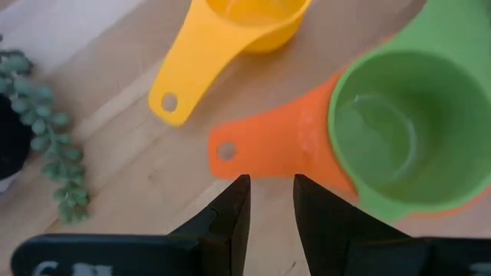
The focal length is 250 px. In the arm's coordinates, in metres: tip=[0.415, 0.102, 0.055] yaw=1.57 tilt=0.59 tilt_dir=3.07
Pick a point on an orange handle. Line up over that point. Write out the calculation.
Orange handle: at (261, 146)
Where the gripper would land: (259, 189)
Error right in the picture: about -0.003 m
Error up in the picture: about 0.020 m
Picture right, in the arm's axes = (cos(yaw), sin(yaw)) = (cos(1.57), sin(1.57)) = (0.001, 1.000)
Picture up, in the arm's axes = (-sin(yaw), cos(yaw)) = (-1.000, 0.001)
Move = error right * picture right + error up * picture up = -0.003 * (0.001, 1.000) + 0.020 * (-1.000, 0.001) = (-0.020, -0.003) m
Goal = tip + move = (0.415, 0.102) + (-0.020, -0.003) = (0.395, 0.099) m
Length of the move = sqrt((-0.020)^2 + (-0.003)^2) = 0.02022 m
Lined up before moving (within 0.02 m)? 0.02022 >= 0.02, so no
